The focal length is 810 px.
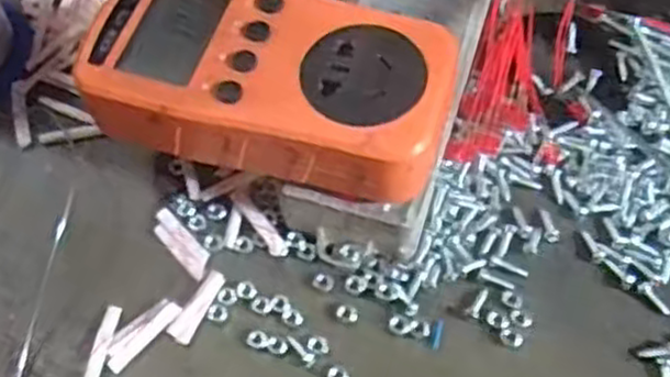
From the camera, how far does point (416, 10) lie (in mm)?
320

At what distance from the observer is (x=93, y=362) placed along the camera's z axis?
0.279m

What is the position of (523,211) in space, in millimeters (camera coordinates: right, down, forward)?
(71, 9, 311)

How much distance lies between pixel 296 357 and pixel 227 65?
4.09 inches

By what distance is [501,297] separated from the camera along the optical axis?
29.4 centimetres

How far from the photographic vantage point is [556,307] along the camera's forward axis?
0.965 ft

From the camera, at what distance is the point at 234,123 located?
0.258 m

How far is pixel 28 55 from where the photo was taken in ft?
1.117

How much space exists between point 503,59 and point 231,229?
0.426ft

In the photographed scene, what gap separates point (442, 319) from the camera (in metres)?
0.291

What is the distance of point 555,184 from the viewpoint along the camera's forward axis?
12.47 inches

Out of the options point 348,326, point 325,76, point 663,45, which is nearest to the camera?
point 325,76

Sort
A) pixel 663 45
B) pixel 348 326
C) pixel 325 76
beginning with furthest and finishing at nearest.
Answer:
pixel 663 45 → pixel 348 326 → pixel 325 76

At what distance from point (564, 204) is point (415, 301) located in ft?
0.232

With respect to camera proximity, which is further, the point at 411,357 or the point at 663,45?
the point at 663,45

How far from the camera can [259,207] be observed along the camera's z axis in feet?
1.009

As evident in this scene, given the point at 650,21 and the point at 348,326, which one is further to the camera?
the point at 650,21

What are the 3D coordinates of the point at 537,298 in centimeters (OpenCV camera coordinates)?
(7.2, 3.9, 29.5)

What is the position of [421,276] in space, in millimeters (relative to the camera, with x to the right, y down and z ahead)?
(31, 32, 296)

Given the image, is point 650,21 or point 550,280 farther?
point 650,21

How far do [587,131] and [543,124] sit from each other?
1.8 cm

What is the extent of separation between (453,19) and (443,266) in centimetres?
9.7

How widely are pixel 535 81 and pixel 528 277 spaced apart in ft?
0.280
